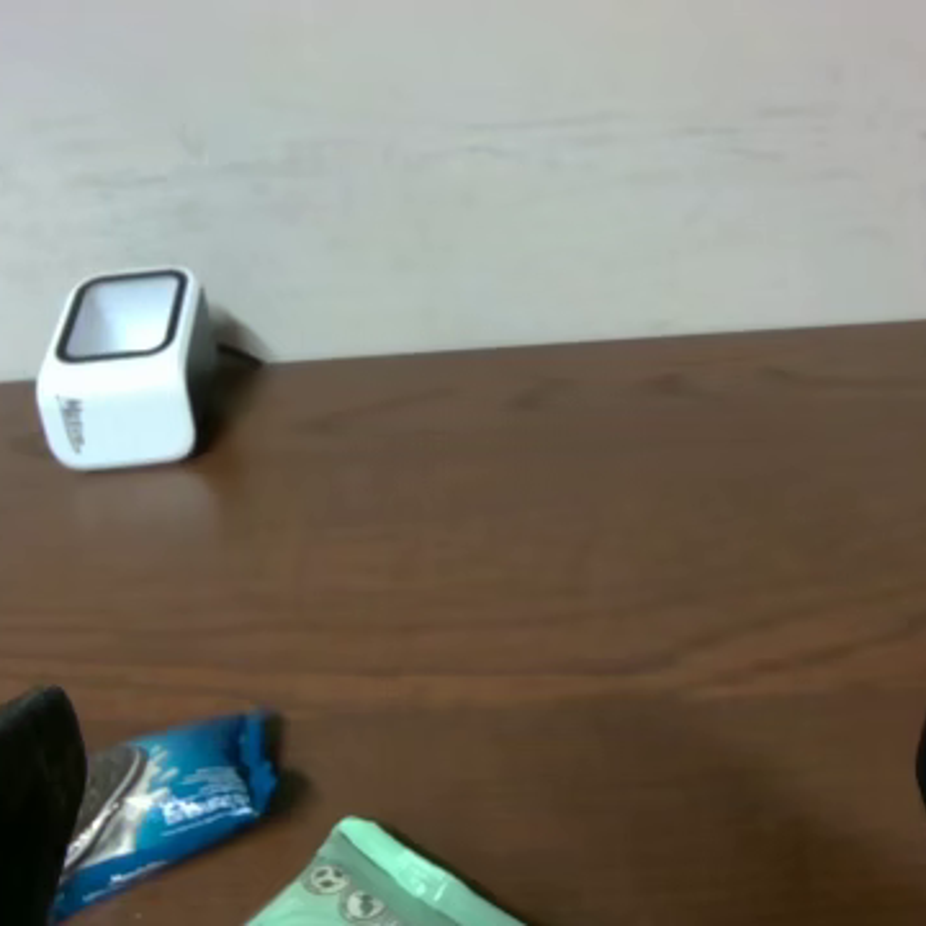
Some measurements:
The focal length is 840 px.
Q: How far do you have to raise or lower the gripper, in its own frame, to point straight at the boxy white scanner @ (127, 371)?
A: Down: 3.3 in.
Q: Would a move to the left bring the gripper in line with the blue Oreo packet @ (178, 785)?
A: Yes.
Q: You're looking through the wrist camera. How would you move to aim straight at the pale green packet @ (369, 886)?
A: Left: 1.4 in; down: 5.7 in.
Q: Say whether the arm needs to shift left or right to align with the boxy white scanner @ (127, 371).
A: Left.
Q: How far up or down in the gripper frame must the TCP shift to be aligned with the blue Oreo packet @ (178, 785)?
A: Down: 5.3 in.
